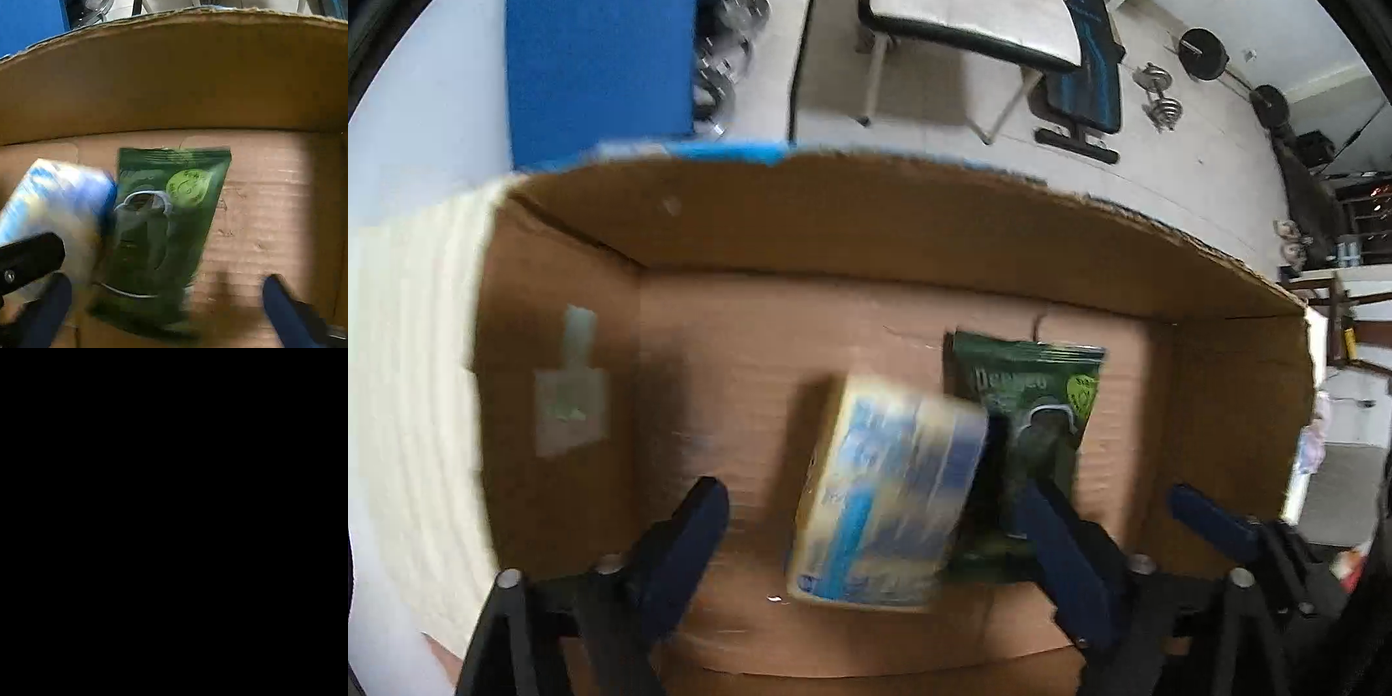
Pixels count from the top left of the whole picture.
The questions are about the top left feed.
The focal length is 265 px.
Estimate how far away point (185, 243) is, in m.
0.15
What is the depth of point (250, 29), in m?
0.07
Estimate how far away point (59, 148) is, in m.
0.20
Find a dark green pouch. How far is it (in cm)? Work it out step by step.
Position in the image: (163, 230)
Edges: (112, 227), (204, 244)
Size in pixels = sqrt((204 - 112)^2 + (244 - 227)^2) = 94 px
Physical size ≈ 5.6 cm
Depth = focal length * physical size / size in pixels = 265 * 5.6 / 94 = 15.8 cm
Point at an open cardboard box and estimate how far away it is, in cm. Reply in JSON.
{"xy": [168, 76], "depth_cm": 11.1}
